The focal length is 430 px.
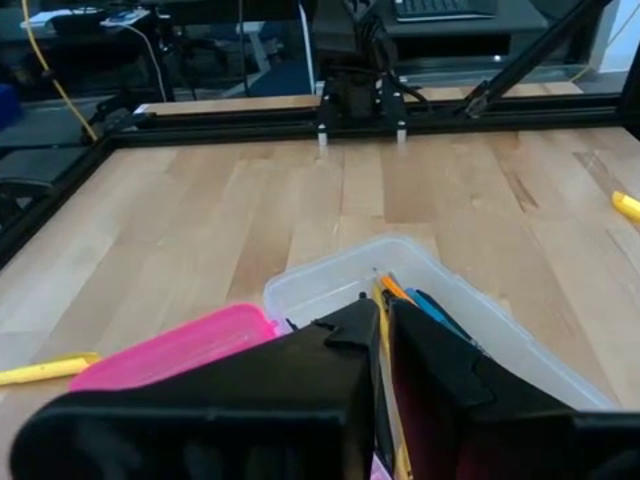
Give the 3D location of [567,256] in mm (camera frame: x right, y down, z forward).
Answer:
(222, 15, 379)

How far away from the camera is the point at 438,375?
67 mm

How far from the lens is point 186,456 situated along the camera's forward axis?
0.037m

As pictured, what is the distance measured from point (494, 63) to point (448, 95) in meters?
0.263

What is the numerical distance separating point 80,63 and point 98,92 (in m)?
1.559

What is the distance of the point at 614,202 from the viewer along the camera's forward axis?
429 millimetres

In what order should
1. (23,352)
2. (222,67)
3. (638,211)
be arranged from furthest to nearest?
(222,67), (638,211), (23,352)

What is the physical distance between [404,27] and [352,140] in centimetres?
36.0

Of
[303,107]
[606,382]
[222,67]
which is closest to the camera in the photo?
[606,382]

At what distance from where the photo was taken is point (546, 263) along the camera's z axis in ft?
1.227

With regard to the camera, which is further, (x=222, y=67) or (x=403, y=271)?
(x=222, y=67)

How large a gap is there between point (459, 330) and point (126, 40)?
1.981 m

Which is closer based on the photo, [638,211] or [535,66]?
[638,211]

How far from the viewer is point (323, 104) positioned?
0.627 m

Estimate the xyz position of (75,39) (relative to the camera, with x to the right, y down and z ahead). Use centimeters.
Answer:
(-98.9, -81.1, 176.4)

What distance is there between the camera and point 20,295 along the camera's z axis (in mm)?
401

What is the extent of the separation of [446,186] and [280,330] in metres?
0.288

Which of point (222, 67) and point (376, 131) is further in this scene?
point (222, 67)

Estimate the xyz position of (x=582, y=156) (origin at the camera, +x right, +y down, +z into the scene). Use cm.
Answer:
(32.2, -10.2, 51.9)

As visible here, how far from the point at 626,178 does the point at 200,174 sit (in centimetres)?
50.6

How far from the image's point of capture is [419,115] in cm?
60.7

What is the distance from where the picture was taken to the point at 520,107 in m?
0.612

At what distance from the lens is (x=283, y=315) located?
0.332 meters
